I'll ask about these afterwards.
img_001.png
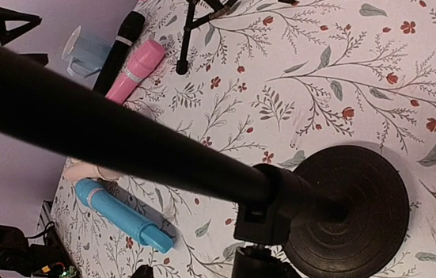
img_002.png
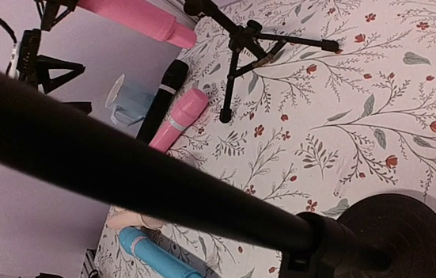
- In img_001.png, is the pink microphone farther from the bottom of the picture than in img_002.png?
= yes
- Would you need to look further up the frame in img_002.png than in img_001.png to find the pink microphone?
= no
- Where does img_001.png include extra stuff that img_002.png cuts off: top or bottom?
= bottom
